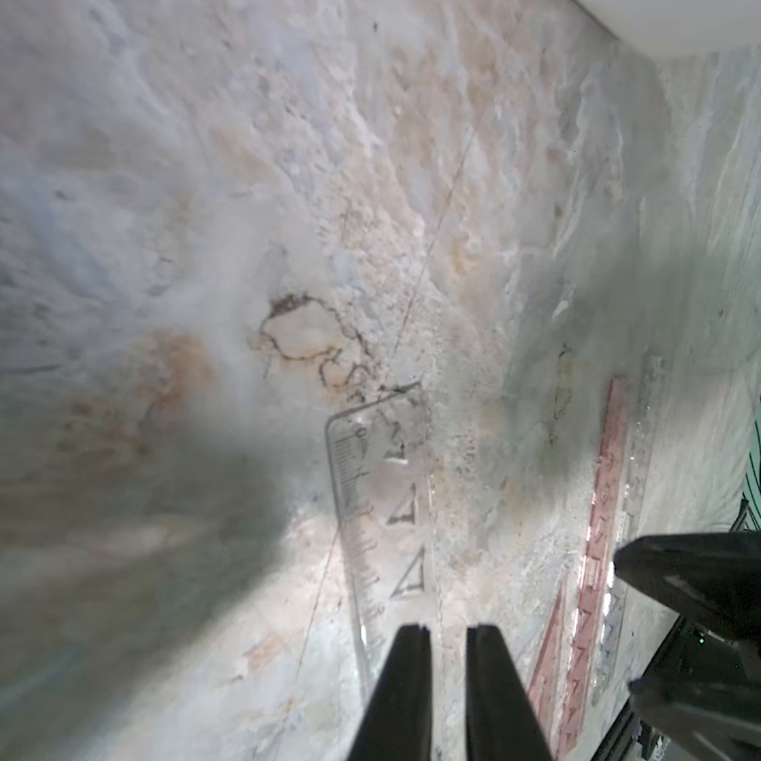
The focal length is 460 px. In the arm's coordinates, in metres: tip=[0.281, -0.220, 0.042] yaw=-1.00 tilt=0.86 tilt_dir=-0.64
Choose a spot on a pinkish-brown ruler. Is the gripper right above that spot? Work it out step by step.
Pinkish-brown ruler: at (618, 403)
Where the gripper would land: (346, 576)
Error right in the image ~ 0.167 m
Error up in the image ~ 0.015 m
Image right, in the arm's axes = (cos(yaw), sin(yaw)) = (cos(-1.00), sin(-1.00)) = (0.540, -0.841)
Image up, in the arm's axes = (-sin(yaw), cos(yaw)) = (0.841, 0.540)
Move = error right * image right + error up * image up = 0.167 * (0.540, -0.841) + 0.015 * (0.841, 0.540) = (0.103, -0.132) m
Goal = tip + move = (0.281, -0.220) + (0.103, -0.132) = (0.384, -0.352) m
Distance to move = sqrt(0.103**2 + (-0.132)**2) = 0.167 m
Lined up (within 0.02 m)? 0.167 >= 0.02, so no
